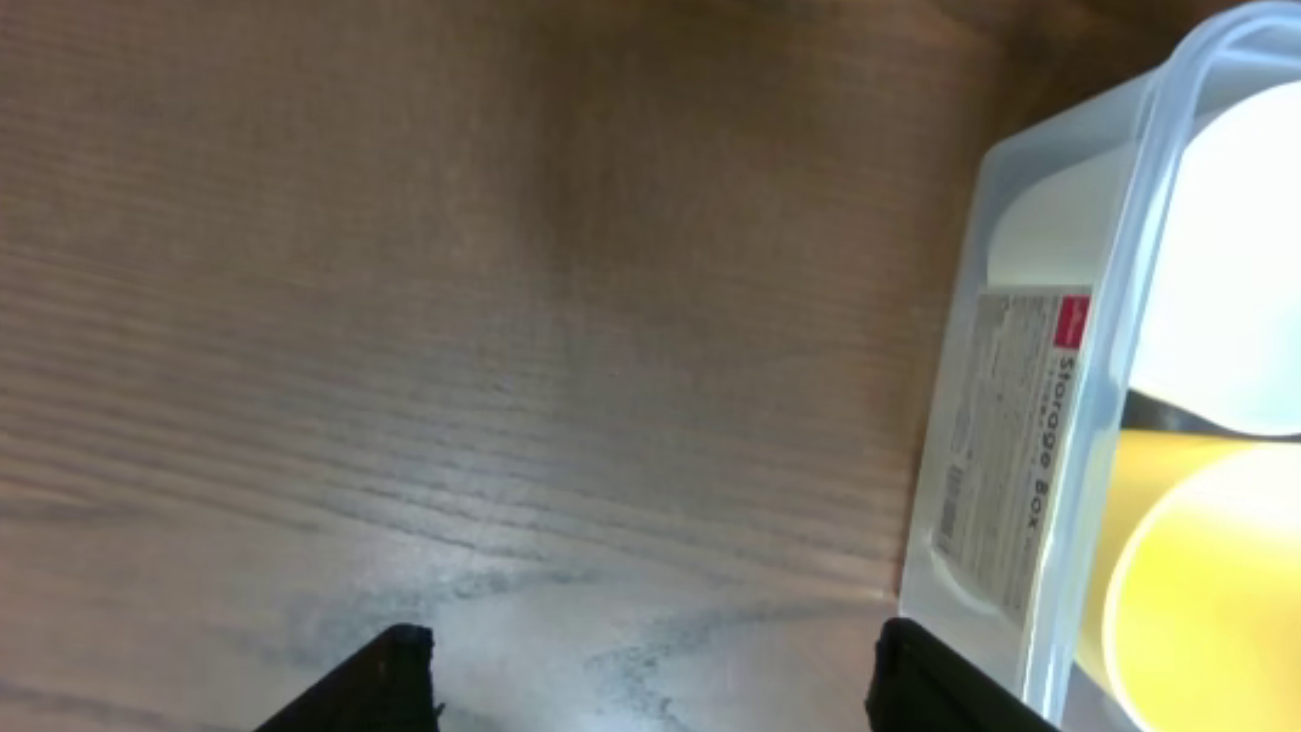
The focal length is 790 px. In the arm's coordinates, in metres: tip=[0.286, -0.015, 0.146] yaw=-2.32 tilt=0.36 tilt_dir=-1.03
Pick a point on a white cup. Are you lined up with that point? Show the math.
White cup: pixel (1275, 317)
Where the gripper would land: (580, 435)
Offset right in the picture ≈ 0.159 m
Offset up in the picture ≈ 0.042 m
Picture right, in the arm's axes = (cos(yaw), sin(yaw)) = (cos(-2.32), sin(-2.32)) = (-0.681, -0.732)
Picture up, in the arm's axes = (-sin(yaw), cos(yaw)) = (0.732, -0.681)
Move = offset right × picture right + offset up × picture up = 0.159 × (-0.681, -0.732) + 0.042 × (0.732, -0.681) = (-0.078, -0.145) m
Goal = tip + move = (0.286, -0.015) + (-0.078, -0.145) = (0.208, -0.160) m
Distance to move = √((-0.078)² + (-0.145)²) = 0.165 m
Lined up (within 0.02 m)? 0.165 ≥ 0.02, so no
